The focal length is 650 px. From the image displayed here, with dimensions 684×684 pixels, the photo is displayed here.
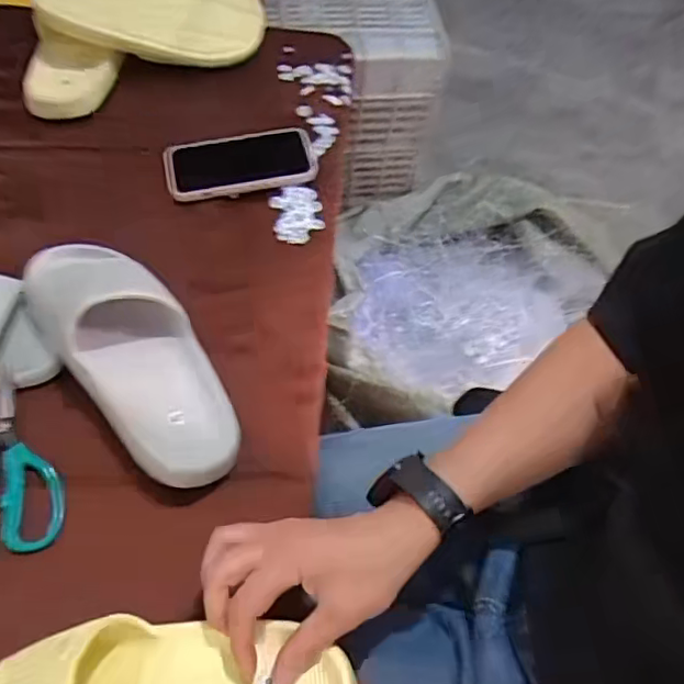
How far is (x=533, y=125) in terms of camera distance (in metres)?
1.79

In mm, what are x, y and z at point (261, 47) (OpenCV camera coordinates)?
(-98, -354, 787)

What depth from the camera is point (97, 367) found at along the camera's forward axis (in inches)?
19.82

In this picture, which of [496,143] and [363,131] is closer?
[363,131]

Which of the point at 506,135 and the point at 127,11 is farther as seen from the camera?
the point at 506,135

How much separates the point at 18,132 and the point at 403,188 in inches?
26.67

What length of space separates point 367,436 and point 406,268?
1.769 feet

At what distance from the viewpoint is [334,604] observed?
35.9cm

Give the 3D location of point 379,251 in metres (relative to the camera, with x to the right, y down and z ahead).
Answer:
(0.057, -0.139, 1.024)

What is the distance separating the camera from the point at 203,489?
0.47 m

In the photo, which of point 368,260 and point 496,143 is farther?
point 496,143

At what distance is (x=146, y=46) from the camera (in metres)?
0.73

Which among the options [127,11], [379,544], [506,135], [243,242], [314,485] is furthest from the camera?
[506,135]

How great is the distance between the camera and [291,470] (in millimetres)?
523

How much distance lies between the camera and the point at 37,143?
688mm

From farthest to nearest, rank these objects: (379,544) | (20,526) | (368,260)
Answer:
(368,260) → (20,526) → (379,544)

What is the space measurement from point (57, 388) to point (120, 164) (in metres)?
0.28

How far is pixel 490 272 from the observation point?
1.08 m

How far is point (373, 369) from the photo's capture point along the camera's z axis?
0.88 meters

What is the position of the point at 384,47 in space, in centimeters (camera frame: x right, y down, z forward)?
(6.4, -45.4, 102.9)

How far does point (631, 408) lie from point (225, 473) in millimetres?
278

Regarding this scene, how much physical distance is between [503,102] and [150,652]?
167.1cm

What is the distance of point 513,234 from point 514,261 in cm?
6.8
